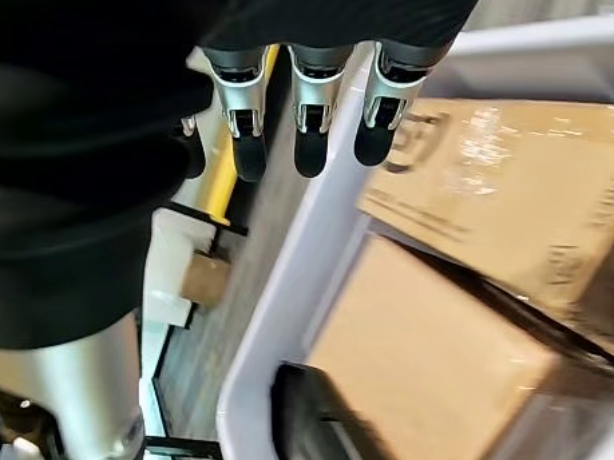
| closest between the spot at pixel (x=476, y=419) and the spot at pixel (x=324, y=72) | The spot at pixel (x=324, y=72) |
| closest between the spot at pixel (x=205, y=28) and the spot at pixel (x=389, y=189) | The spot at pixel (x=205, y=28) |
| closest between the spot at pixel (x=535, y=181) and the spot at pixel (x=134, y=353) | The spot at pixel (x=134, y=353) |
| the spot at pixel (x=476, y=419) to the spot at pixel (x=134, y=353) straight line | 29.1 cm |
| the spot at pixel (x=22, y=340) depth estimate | 5.8 cm |
